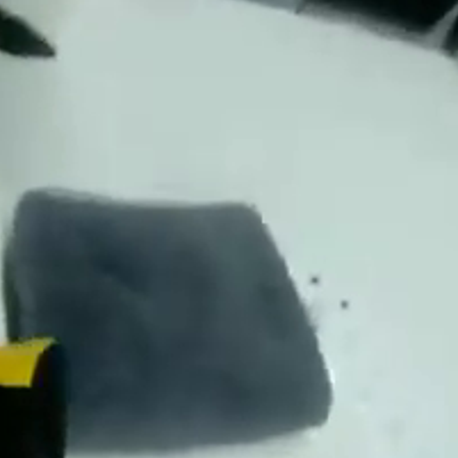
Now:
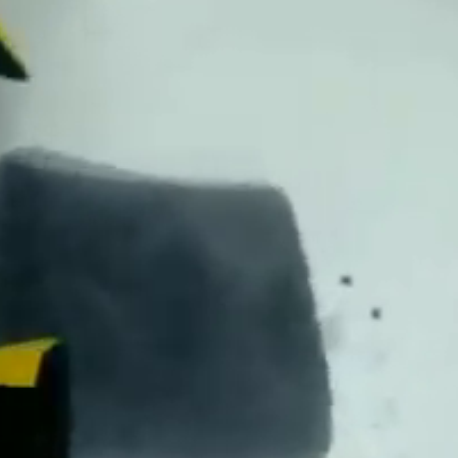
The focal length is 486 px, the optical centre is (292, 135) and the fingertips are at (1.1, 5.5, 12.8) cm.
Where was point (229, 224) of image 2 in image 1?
[215, 237]
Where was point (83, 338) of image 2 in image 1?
[102, 338]
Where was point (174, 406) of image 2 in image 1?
[185, 389]
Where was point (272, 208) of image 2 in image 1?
[248, 223]
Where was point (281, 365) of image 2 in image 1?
[276, 350]
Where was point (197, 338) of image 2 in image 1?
[202, 332]
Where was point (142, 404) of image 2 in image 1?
[156, 389]
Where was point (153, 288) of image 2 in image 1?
[164, 287]
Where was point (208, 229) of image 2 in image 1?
[199, 242]
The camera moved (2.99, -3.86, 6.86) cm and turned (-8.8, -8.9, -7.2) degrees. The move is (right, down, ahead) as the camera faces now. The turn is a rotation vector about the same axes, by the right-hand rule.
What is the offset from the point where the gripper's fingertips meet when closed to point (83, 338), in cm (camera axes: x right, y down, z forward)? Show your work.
Match in image 1: (102, 338)
Lens distortion: too large to triangulate
Depth: about 19.1 cm
Right of the camera: about -9.5 cm
Down from the camera: about 9.2 cm
From the fingertips = (right, down, depth) - fingertips = (-9.5, 9.2, 19.1) - (1.1, 5.5, 12.8) = (-10.6, 3.7, 6.3) cm
Between the fingers? no
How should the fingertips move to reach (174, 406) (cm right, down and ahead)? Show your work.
Match in image 1: (185, 389)
Lens distortion: too large to triangulate
Depth: about 19.5 cm
Right of the camera: about -5.5 cm
Down from the camera: about 12.6 cm
From the fingertips = (right, down, depth) - fingertips = (-5.5, 12.6, 19.5) - (1.1, 5.5, 12.8) = (-6.6, 7.1, 6.7) cm
Between the fingers? no
